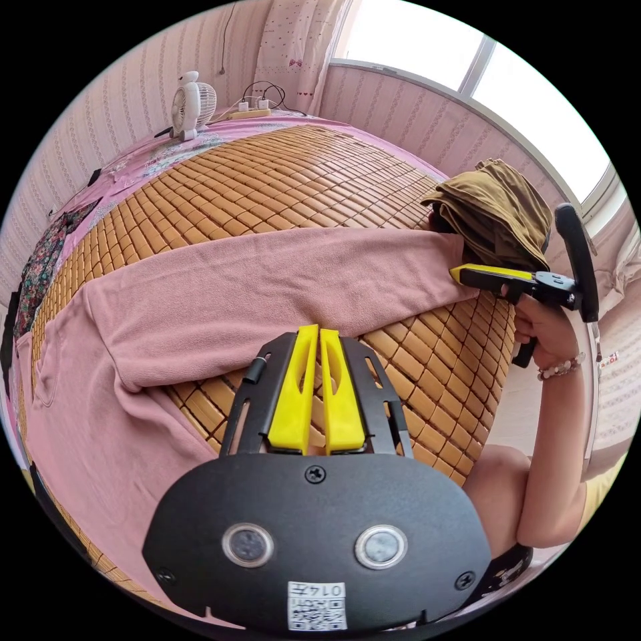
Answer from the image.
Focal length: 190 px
Measured from the camera, the spot at (x=304, y=183) is twenty-seven centimetres away.
A straight line from the spot at (x=194, y=241) to the spot at (x=292, y=485) would be twenty-eight centimetres long.
The spot at (x=272, y=222) lies at roughly twenty-two centimetres from the camera.
From the lens, the spot at (x=252, y=477) is about four centimetres away.
Looking at the spot at (x=290, y=477) and the spot at (x=194, y=241), what sits nearer the lens is the spot at (x=290, y=477).
